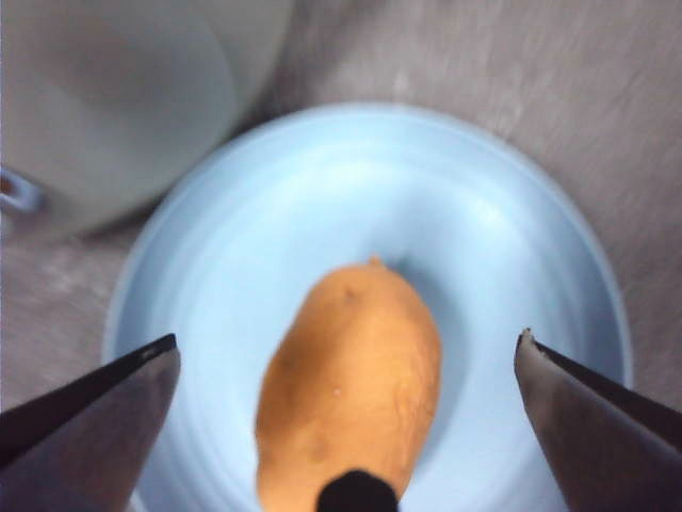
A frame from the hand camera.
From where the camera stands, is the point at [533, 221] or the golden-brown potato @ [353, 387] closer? The golden-brown potato @ [353, 387].
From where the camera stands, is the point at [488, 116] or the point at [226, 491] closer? The point at [226, 491].
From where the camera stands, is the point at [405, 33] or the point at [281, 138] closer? The point at [281, 138].
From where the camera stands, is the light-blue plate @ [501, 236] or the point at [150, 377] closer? The point at [150, 377].
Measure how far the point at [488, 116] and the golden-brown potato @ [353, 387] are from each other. 14.7 centimetres.
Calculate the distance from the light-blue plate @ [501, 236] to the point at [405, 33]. 11.6 centimetres.
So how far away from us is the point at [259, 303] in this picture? 21.4 centimetres.
